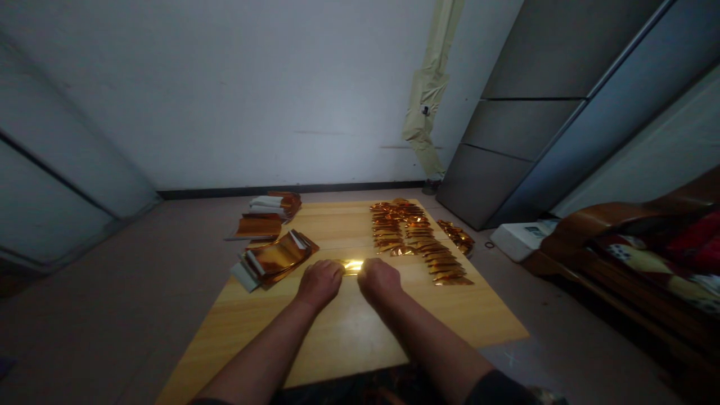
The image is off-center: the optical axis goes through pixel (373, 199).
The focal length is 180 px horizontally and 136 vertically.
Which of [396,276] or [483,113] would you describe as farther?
[483,113]

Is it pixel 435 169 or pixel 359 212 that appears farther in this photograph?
pixel 435 169

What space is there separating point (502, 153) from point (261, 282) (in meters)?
1.41

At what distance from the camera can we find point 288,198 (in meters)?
0.63

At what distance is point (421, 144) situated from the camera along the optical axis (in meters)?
1.64

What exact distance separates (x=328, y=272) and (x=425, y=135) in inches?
64.02

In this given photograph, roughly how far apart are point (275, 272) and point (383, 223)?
351mm

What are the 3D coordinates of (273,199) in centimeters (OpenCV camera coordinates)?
(-32.1, -0.1, 56.8)

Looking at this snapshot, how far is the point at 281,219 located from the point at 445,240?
529mm

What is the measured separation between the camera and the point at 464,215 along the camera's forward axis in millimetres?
1476

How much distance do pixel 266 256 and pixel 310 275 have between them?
0.15 metres

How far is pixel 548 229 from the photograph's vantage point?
3.731 ft

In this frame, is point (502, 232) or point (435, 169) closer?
point (502, 232)

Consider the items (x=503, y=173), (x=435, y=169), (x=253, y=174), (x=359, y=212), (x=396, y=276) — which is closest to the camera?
(x=396, y=276)

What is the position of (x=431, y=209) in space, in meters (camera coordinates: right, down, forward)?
(0.515, 0.112, 1.584)

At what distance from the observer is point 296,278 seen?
16.24 inches

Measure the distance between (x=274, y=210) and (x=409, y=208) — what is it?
46.9cm

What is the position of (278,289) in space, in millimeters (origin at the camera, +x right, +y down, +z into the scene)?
(-208, 256, 384)

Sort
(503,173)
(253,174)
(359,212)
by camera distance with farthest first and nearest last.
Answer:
(253,174) > (503,173) > (359,212)

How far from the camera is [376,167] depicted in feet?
5.77

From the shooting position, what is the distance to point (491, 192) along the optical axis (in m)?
1.21

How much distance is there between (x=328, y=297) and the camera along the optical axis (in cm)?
35.9

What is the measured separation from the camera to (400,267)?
1.500ft
